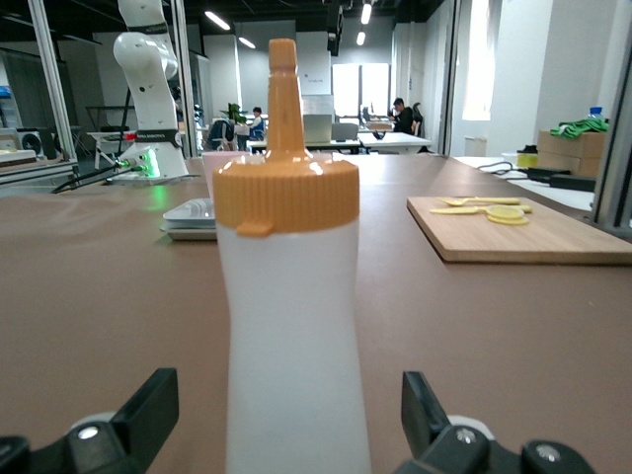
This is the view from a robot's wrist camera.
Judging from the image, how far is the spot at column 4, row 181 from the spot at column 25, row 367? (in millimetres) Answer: 1632 millimetres
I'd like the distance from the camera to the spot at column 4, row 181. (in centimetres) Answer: 150.4 centimetres
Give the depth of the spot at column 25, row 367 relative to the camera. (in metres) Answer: 0.280 metres
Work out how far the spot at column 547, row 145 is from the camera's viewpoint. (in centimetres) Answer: 123.1 centimetres
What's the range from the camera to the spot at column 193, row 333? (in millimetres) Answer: 324 millimetres
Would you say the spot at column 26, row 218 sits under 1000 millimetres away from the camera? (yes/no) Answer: yes
